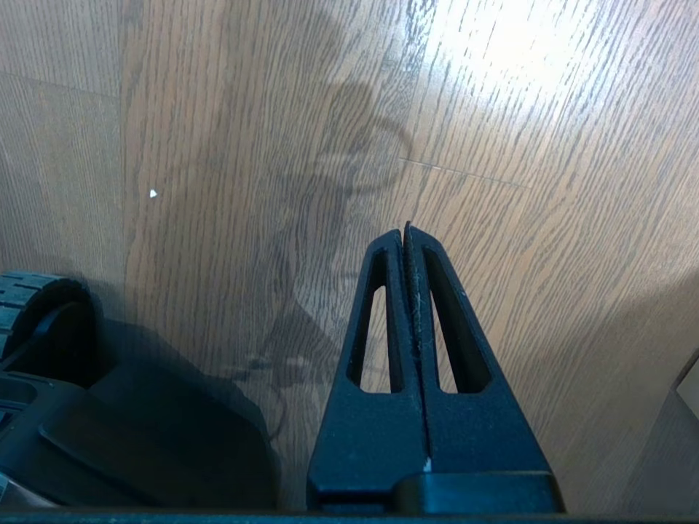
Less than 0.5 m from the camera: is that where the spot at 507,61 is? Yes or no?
Yes

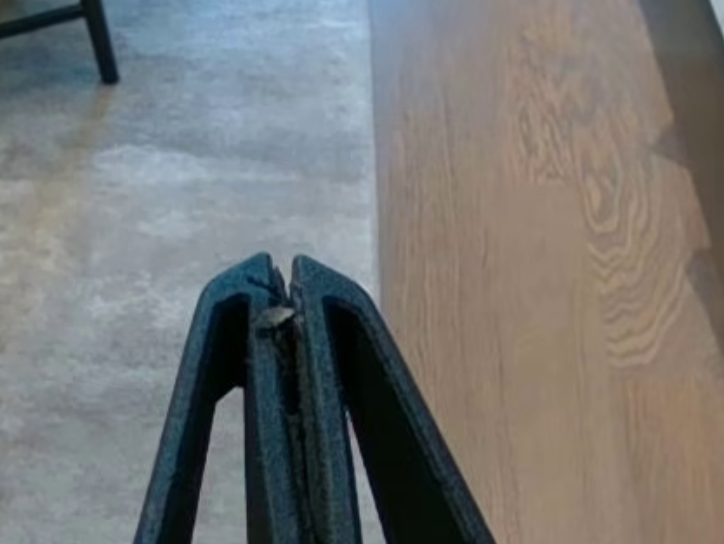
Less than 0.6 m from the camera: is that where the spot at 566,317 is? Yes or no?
No

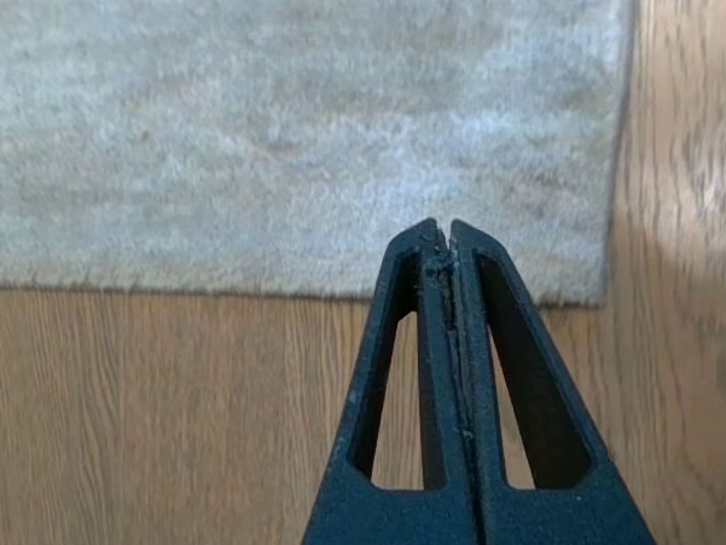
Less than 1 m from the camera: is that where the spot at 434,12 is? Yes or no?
Yes

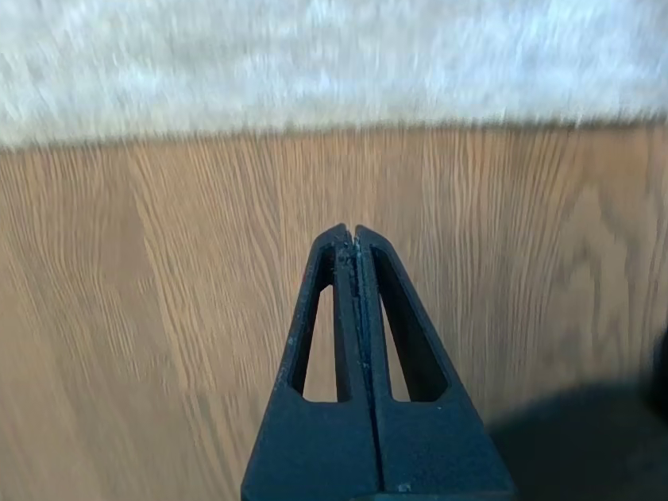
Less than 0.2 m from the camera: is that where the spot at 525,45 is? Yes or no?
No

